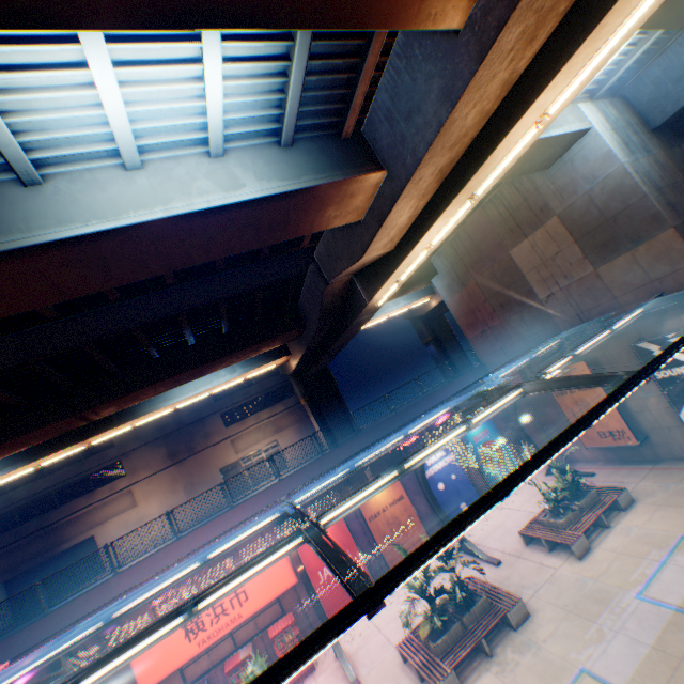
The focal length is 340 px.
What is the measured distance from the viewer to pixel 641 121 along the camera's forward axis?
14.8 meters

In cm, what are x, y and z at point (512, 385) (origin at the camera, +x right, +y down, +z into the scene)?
(505, 128, 1012)

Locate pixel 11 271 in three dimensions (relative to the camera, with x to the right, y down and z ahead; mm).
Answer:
(-6215, -1315, 6426)

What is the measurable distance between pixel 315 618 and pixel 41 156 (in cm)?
1891

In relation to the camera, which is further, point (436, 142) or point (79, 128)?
point (436, 142)

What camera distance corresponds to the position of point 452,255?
2181cm

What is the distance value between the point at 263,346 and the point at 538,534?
15.5m

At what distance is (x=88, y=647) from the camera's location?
42.9 ft

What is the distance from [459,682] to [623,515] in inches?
353

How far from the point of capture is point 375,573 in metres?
16.8

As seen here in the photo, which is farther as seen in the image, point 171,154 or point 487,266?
point 487,266

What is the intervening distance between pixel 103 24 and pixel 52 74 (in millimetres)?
2278

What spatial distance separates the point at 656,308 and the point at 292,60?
47.2 feet

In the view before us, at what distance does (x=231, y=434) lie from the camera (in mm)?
36156

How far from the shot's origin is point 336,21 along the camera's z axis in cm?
514

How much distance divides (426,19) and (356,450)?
1709 cm

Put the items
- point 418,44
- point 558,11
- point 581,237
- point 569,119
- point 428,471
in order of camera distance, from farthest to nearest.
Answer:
point 428,471 > point 581,237 > point 569,119 > point 418,44 > point 558,11

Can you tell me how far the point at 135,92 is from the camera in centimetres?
607

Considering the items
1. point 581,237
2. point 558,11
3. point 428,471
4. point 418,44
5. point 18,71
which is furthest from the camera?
point 428,471

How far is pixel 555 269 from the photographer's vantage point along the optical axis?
16656 millimetres

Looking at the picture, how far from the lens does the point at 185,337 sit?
16.9 m

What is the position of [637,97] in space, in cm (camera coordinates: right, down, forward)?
(1266, -1046, 1465)
